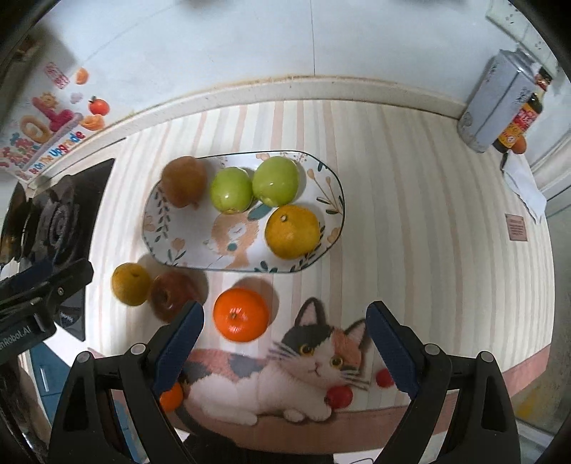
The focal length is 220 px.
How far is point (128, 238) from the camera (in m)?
0.306
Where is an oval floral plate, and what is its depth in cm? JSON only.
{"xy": [178, 250], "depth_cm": 27.6}
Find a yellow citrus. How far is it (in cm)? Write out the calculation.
Location: (292, 231)
Edges: (264, 235), (320, 228)
Size in pixels = √((320 − 264)² + (235 − 228)²) = 56 px
Actual size ≈ 5.7 cm
Depth = focal length × actual size ÷ size in pixels = 220 × 5.7 ÷ 56 = 22.4 cm
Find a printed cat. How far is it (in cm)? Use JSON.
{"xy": [314, 361], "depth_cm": 23.3}
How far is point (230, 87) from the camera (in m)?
0.306
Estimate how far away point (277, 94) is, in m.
0.320
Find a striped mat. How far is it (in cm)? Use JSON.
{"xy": [410, 214], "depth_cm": 26.1}
